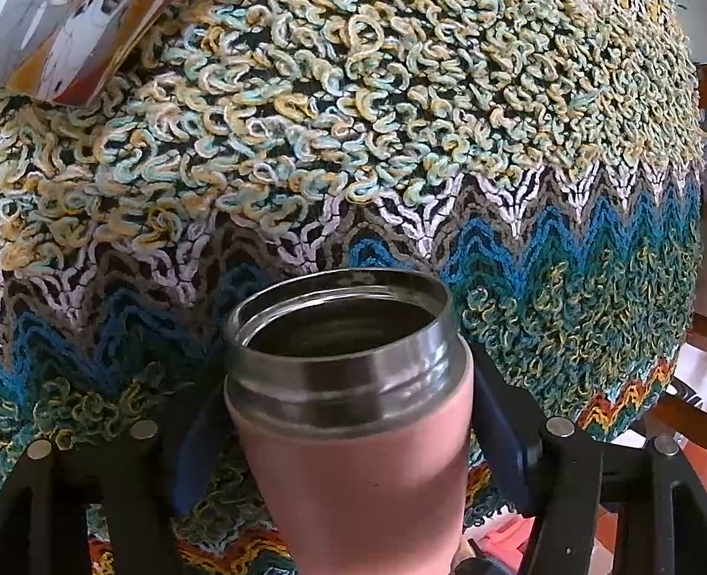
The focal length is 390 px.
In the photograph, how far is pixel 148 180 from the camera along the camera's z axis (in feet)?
0.317

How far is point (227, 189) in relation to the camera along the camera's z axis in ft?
0.350

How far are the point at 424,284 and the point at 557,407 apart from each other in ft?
0.466

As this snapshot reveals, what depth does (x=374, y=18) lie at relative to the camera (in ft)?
0.335

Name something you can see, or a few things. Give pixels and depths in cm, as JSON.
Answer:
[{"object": "zigzag looped-yarn tablecloth", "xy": [411, 92], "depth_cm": 11.2}]

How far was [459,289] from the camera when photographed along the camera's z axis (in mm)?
142

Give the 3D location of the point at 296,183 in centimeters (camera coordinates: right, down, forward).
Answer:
(-1.7, -3.0, 11.1)

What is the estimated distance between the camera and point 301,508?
0.081 metres

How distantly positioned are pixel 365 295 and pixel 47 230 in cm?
9.9

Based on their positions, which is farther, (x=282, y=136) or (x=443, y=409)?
(x=282, y=136)

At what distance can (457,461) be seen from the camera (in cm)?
8.7

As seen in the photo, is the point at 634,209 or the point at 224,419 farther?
the point at 634,209

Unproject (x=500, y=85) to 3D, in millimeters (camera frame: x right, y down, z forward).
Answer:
(55, -73, 123)

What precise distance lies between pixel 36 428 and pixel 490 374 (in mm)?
160

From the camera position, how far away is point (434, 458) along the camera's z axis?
80 millimetres

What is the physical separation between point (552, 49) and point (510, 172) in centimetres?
6.3

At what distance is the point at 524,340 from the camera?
158mm

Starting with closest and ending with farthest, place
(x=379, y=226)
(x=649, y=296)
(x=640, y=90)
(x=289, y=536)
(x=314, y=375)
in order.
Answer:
(x=314, y=375)
(x=289, y=536)
(x=379, y=226)
(x=640, y=90)
(x=649, y=296)
